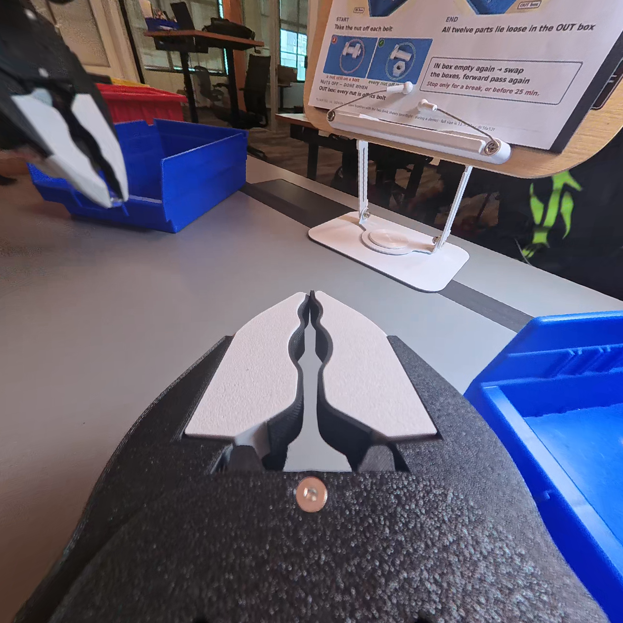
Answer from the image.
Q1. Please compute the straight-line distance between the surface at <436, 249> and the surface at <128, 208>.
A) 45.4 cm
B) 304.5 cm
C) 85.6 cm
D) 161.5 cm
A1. A

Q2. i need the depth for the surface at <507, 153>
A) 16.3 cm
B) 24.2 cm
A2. B

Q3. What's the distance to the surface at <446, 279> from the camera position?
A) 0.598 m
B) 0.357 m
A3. B

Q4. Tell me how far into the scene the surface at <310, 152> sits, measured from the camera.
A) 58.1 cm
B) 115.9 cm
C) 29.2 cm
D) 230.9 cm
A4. D

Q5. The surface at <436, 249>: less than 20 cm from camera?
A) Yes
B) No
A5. B

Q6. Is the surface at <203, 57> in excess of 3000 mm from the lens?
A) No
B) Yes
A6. B

